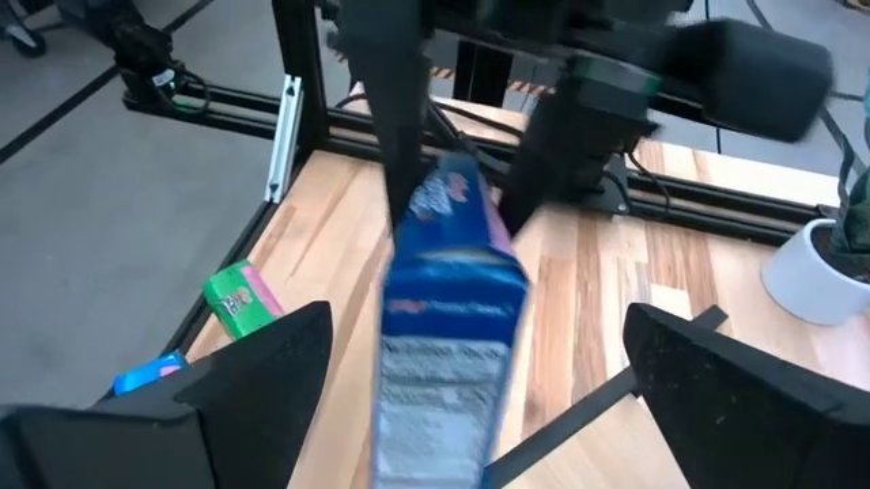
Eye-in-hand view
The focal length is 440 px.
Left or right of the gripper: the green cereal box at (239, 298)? left
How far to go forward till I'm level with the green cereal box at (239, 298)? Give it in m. roughly 0.182 m
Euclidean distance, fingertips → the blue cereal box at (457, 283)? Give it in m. roughly 0.012 m
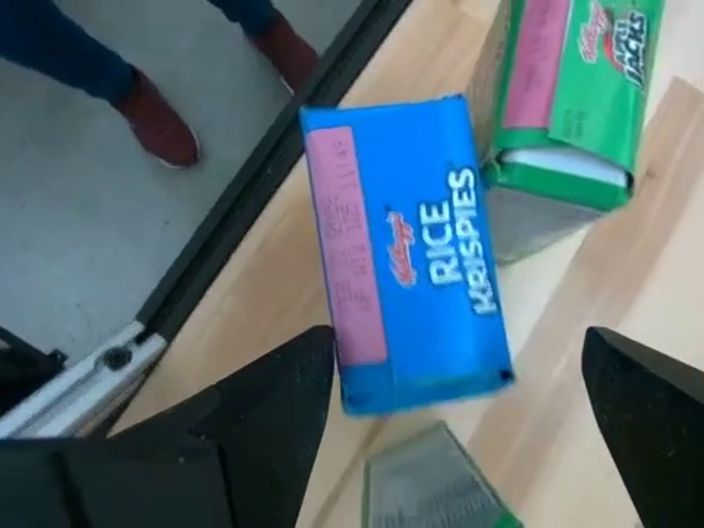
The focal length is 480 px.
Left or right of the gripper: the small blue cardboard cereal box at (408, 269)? left
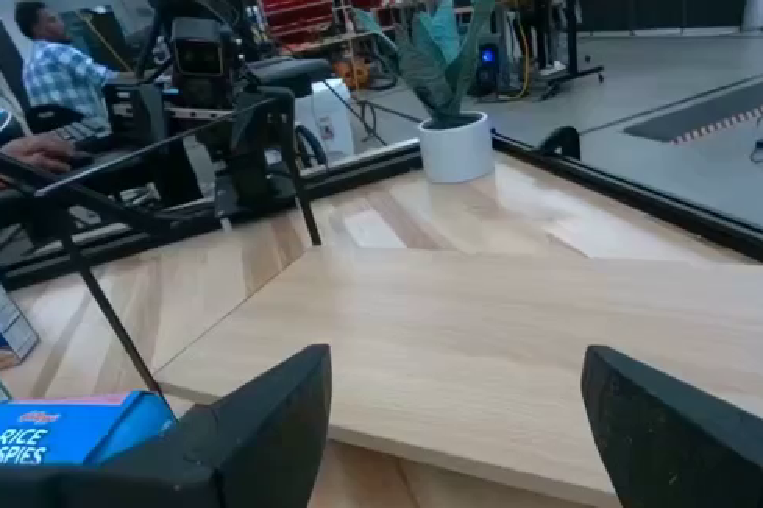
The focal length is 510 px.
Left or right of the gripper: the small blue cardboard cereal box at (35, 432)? left
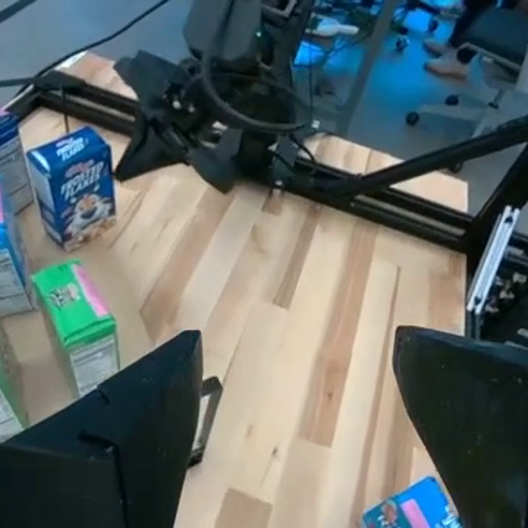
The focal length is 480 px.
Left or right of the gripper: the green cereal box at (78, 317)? left
